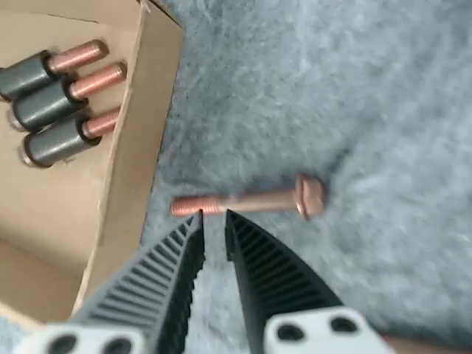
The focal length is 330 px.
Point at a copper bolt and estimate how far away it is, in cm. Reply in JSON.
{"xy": [110, 75], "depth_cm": 18.4}
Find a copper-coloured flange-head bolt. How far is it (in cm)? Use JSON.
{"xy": [84, 54], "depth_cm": 19.2}
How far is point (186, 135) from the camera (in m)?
0.160
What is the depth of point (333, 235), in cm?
14.3
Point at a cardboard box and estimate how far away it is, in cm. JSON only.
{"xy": [72, 215], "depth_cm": 22.2}
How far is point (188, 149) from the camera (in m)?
0.161
